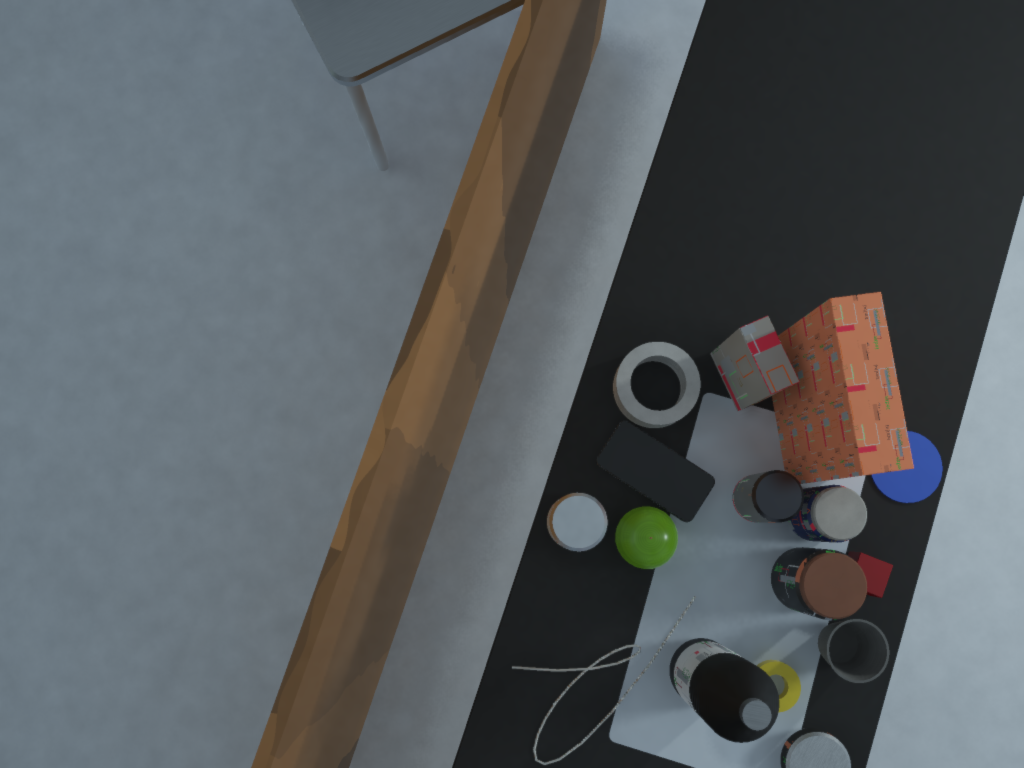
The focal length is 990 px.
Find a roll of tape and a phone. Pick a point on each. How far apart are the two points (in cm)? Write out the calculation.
Roll of tape: at (673, 361), depth ~ 136.0 cm
Phone: at (655, 471), depth ~ 137.2 cm
Gap across the image ~ 15.3 cm
Depth gap = 137.2 - 136.0 = 1.2 cm
Total distance = sqrt(gap across the image**2 + depth gap**2) = sqrt(15.3**2 + 1.2**2) = 15.3 cm
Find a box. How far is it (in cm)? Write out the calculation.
Pixel: (754, 364)
Edges: (737, 330), (768, 397)
Size in pixels = sqrt((768 - 737)**2 + (397 - 330)**2) = 74 px
Actual size ~ 9.1 cm
Distance from the camera = focal length * actual size / size in pixels = 990 * 9.1 / 74 = 121.7 cm
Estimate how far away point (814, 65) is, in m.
1.46
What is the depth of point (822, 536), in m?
1.26
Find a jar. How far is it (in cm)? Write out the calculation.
Pixel: (819, 582)
Edges: (808, 614), (830, 549)
Size in pixels = sqrt((830 - 808)**2 + (614 - 549)**2) = 69 px
Actual size ~ 8.5 cm
Distance from the camera = focal length * actual size / size in pixels = 990 * 8.5 / 69 = 122.0 cm
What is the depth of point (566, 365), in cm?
213.8
